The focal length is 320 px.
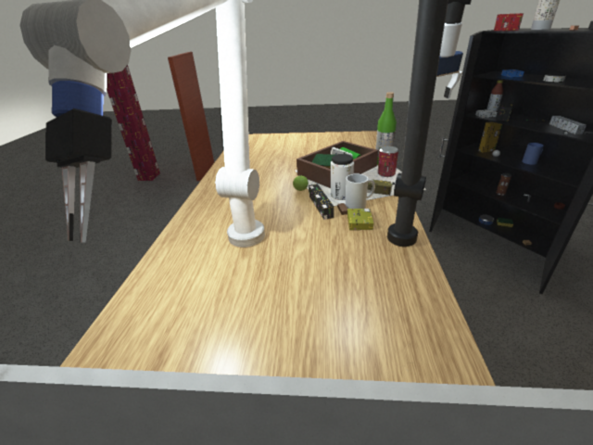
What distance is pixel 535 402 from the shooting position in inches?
12.49

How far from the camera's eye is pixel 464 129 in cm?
208.9

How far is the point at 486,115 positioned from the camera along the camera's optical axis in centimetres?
193.6

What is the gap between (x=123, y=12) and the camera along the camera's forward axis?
475 millimetres

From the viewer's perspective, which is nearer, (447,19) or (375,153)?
(447,19)

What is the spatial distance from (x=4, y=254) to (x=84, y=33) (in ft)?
8.216

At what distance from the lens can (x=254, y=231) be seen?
97.7cm

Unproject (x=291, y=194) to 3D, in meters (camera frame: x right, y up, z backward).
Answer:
(-0.020, 0.110, -1.247)

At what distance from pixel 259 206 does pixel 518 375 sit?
1.232 meters

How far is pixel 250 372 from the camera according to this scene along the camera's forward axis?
62.4 centimetres

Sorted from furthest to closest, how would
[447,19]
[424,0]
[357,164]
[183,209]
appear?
[357,164]
[183,209]
[447,19]
[424,0]

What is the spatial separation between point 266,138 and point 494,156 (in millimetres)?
1416

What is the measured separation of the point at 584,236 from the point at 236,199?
2.283 metres

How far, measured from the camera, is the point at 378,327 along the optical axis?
698 millimetres

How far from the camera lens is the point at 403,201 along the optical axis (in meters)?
0.876

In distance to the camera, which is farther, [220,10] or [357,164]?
[357,164]

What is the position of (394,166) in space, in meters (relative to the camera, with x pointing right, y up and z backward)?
(0.398, 0.228, -1.304)
